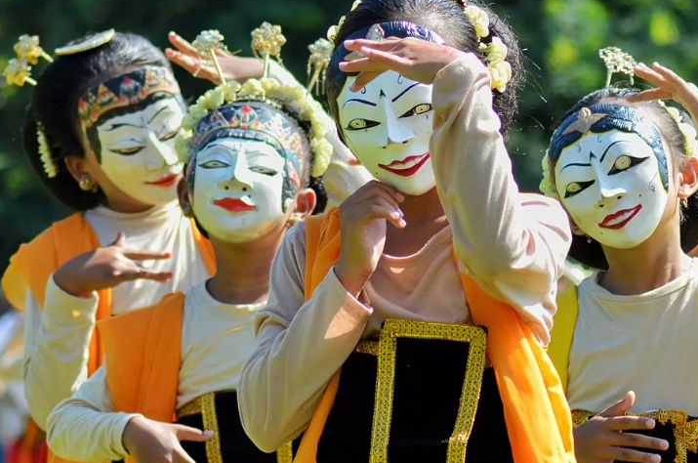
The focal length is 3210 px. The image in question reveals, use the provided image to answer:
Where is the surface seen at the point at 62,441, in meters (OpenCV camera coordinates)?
(-0.71, 0.52, 8.01)

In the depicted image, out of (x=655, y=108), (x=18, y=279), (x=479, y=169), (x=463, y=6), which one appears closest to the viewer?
(x=479, y=169)

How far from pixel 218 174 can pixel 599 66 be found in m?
11.5

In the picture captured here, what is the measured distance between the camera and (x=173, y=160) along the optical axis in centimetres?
941

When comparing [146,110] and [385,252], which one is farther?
[146,110]

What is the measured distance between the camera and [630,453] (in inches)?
288

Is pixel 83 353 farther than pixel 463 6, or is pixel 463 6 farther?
pixel 83 353

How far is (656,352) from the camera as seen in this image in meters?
7.71

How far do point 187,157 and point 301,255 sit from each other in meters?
1.93

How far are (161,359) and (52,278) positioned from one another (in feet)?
2.62

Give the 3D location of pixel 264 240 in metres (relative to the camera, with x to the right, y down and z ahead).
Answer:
(-0.22, 0.02, 8.32)

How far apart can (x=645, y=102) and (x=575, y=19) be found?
11707 millimetres

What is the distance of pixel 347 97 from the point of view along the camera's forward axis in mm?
6547

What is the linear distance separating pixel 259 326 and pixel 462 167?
3.10ft

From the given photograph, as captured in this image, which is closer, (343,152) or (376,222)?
(376,222)

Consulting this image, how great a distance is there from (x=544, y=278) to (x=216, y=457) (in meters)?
2.02

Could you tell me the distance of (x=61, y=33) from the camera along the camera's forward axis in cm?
2154

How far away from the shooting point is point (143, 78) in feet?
31.6

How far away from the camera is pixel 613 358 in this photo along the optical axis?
25.5ft

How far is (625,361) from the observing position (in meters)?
7.75

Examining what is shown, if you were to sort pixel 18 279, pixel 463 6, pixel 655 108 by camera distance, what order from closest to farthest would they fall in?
pixel 463 6 → pixel 655 108 → pixel 18 279

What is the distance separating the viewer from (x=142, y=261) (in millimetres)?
8977

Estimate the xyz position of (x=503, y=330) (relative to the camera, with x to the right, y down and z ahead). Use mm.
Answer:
(298, 192, 6208)
